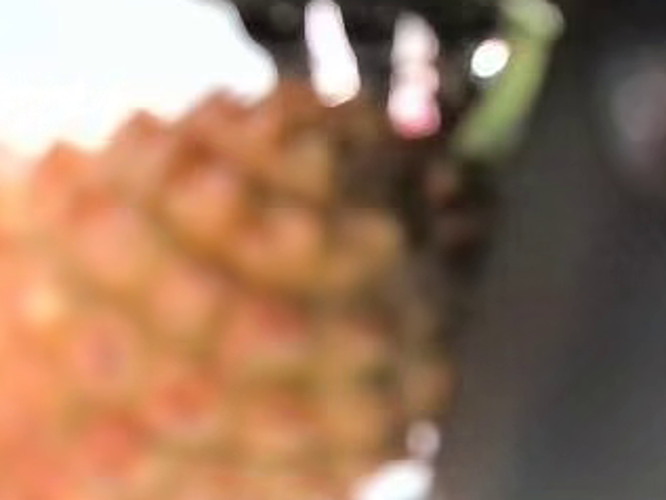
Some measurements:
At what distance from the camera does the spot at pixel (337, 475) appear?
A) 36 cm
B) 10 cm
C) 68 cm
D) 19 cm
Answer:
B
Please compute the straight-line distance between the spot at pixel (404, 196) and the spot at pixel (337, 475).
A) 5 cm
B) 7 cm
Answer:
A
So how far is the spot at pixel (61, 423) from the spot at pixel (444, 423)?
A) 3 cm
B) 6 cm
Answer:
B
